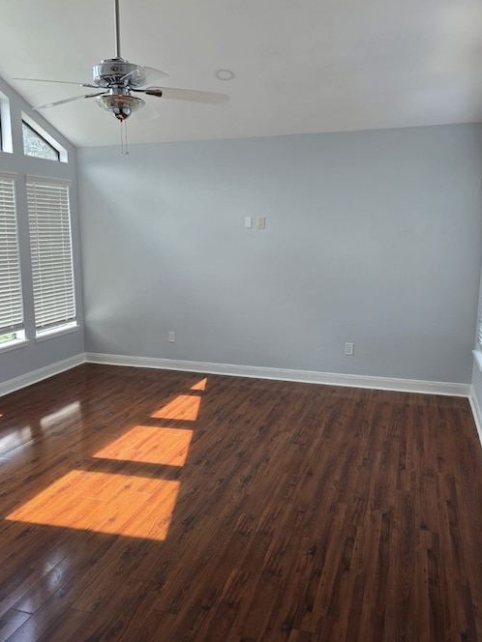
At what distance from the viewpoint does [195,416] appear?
4449 mm

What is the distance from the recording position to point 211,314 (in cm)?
568

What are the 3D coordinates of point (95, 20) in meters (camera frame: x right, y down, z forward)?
(-1.05, -2.16, 3.72)

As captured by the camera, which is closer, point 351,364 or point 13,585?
point 13,585

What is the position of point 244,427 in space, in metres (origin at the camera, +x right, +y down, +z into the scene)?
(0.03, 0.87, 4.19)

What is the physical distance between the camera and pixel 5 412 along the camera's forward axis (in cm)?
445

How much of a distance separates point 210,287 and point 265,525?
3230 mm

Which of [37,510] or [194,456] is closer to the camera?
[37,510]

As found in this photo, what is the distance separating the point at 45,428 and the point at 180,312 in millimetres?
2120

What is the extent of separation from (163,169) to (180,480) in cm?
354

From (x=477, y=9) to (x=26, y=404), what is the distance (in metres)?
4.57

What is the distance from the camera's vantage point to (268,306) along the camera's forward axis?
215 inches

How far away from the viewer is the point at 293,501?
305cm

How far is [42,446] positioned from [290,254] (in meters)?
2.98

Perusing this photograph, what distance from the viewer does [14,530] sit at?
268 centimetres

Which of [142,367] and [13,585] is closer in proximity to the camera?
[13,585]

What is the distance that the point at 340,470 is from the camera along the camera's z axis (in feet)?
11.4

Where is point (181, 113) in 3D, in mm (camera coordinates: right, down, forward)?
(-569, -1972, 4934)

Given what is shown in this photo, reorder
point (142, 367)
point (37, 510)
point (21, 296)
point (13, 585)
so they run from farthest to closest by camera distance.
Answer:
point (142, 367), point (21, 296), point (37, 510), point (13, 585)

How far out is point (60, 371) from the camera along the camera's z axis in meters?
5.72

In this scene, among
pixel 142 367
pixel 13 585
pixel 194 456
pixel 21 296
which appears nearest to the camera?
pixel 13 585

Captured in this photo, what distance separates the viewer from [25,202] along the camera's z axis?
5.05m

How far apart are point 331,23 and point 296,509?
3165 mm
